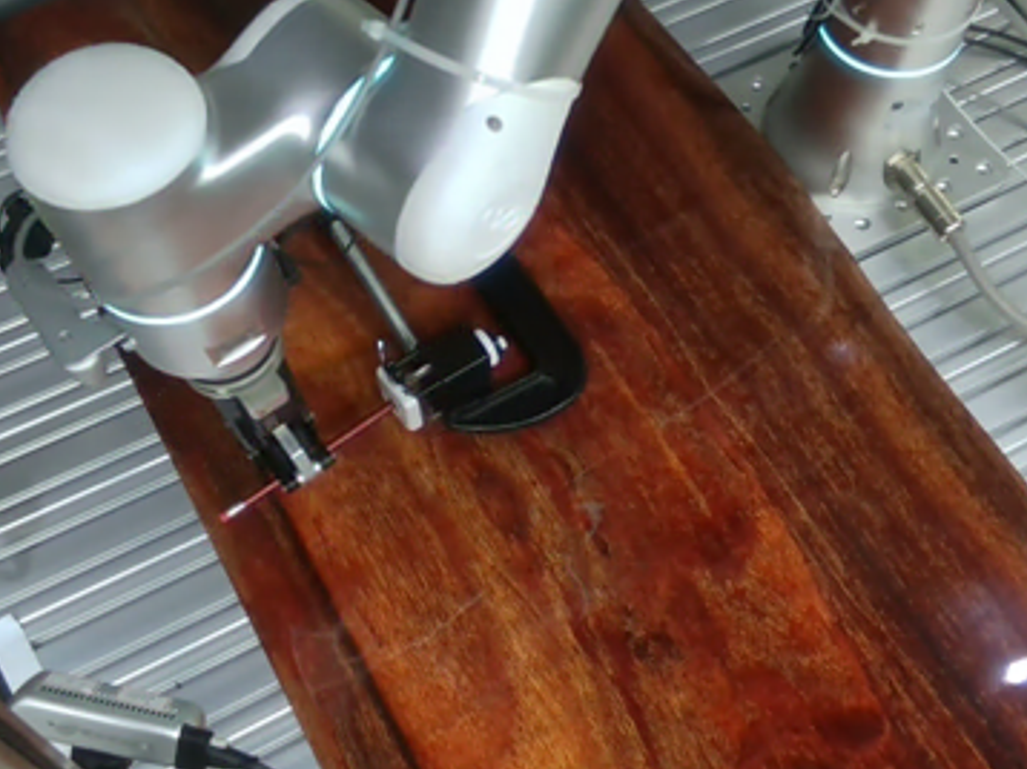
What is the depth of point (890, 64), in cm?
106.7
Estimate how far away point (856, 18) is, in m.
1.046
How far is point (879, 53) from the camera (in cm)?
106.0
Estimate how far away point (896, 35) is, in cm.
103.9
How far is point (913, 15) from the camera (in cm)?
101.9
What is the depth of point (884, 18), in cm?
102.9
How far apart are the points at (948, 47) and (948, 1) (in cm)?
6.2
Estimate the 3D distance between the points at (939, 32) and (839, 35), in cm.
8.0
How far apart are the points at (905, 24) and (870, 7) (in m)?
0.030
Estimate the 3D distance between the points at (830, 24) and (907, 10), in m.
0.079
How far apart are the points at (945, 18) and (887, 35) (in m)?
0.044
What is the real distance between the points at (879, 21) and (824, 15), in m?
0.062
